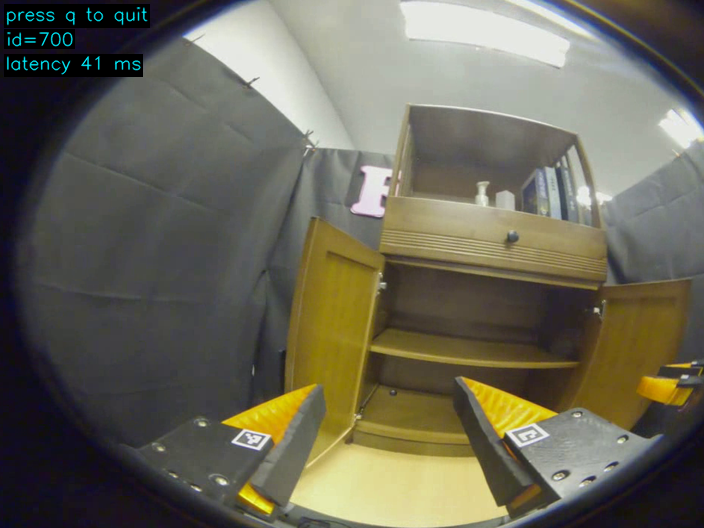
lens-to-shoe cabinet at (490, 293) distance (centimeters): 75.2
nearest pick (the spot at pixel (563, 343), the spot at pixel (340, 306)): spot at pixel (340, 306)
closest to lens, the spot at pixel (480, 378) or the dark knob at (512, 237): dark knob at (512, 237)
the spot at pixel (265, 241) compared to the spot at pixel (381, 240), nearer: spot at pixel (381, 240)
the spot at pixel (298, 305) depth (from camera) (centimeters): 28.5
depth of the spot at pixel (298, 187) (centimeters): 132.2
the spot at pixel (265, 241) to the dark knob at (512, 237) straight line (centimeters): 107.0
